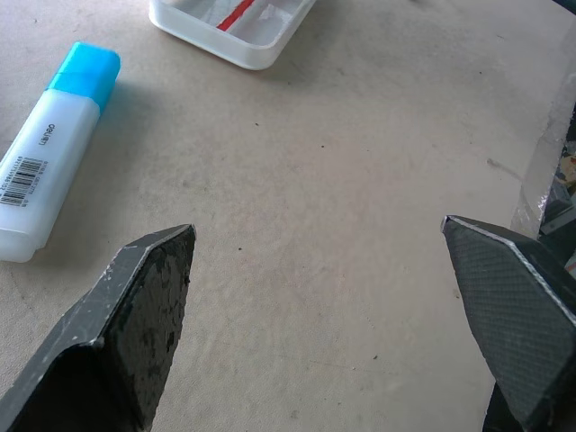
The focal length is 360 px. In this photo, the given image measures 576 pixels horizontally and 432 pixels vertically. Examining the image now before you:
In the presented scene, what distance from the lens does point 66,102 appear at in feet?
0.492

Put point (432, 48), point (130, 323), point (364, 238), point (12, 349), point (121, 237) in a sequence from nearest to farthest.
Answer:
point (130, 323) < point (12, 349) < point (121, 237) < point (364, 238) < point (432, 48)

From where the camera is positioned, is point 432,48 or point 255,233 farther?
point 432,48

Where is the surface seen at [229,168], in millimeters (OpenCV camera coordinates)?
(-29, -24, 175)

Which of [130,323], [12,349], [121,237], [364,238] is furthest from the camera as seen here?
[364,238]

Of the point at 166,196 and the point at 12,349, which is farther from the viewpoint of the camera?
the point at 166,196

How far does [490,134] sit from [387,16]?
157 mm

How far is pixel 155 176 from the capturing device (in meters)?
0.159

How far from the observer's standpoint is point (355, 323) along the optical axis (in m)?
0.151

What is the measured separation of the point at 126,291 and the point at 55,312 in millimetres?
76

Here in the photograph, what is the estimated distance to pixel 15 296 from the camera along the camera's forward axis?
0.116 metres

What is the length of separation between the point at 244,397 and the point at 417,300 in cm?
9.1

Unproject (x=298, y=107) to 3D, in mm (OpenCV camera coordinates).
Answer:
(6, -68, 219)

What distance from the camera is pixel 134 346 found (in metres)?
0.062

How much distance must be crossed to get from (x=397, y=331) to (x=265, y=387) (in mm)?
64

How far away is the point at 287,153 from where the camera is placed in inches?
7.64

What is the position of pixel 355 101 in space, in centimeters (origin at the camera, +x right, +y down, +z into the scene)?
(4.6, -8.0, 24.4)

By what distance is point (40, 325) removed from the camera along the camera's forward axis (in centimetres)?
11.4

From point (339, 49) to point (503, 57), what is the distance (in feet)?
0.730

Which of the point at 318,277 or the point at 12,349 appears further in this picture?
the point at 318,277

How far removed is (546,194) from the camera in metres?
0.258

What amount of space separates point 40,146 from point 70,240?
1.54 inches

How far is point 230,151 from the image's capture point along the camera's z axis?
0.182 metres
